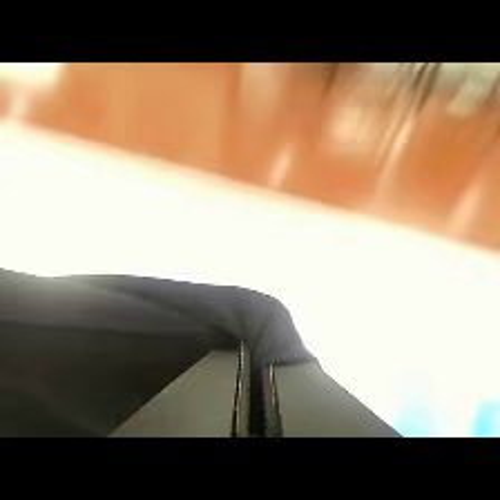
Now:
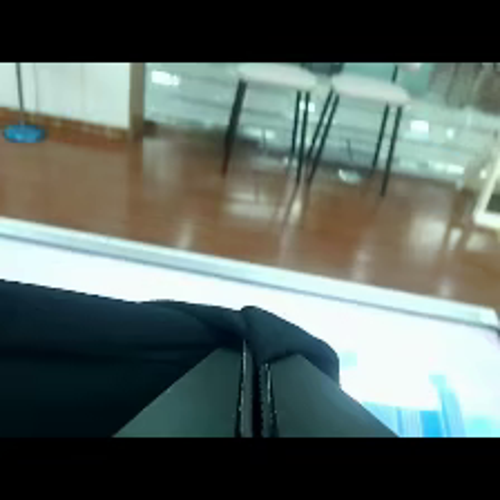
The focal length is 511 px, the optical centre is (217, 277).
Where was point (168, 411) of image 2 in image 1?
on the gripper
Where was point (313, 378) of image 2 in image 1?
on the gripper
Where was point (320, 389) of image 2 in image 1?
on the gripper
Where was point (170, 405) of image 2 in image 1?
on the gripper
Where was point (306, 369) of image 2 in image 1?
on the gripper
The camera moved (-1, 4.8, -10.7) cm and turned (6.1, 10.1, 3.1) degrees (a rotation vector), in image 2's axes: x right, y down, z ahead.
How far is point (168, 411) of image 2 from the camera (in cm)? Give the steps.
Match in image 1: it moves with the camera, so can't triangulate
Depth ≈ 11.3 cm
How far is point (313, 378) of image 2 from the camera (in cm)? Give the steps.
Match in image 1: it moves with the camera, so can't triangulate
Depth ≈ 13.2 cm
